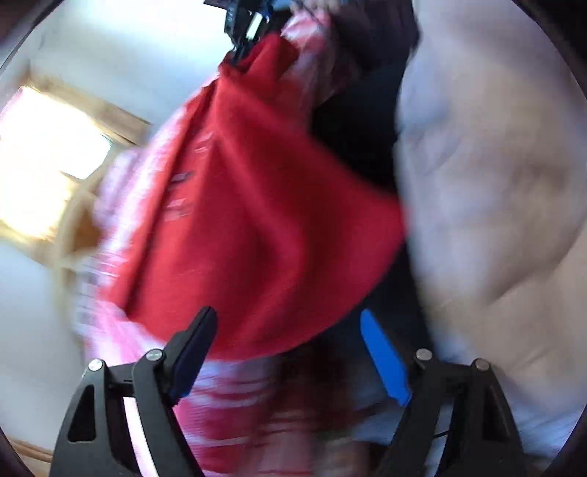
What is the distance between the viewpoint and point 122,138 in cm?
132.5

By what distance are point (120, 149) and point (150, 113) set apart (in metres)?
0.443

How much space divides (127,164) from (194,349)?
1.595 m

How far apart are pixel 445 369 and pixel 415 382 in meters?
0.013

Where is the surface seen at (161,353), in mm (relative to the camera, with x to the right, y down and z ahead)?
(-48, 40, 71)

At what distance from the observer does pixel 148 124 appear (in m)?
1.454

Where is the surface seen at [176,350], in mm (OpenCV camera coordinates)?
(-44, 40, 76)

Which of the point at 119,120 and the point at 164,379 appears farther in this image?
the point at 119,120

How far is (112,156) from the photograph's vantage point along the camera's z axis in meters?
1.325

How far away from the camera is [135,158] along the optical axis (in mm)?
1163

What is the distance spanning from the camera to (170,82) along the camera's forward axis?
3.946 feet

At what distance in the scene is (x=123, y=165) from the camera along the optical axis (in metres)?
1.146

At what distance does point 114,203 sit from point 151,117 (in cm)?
105.2

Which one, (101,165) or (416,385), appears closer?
(416,385)

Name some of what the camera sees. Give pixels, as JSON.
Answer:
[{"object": "sweater", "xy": [257, 227]}]

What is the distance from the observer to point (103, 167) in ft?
4.202

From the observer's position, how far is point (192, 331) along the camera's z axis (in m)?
0.089

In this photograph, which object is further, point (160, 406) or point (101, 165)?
point (101, 165)
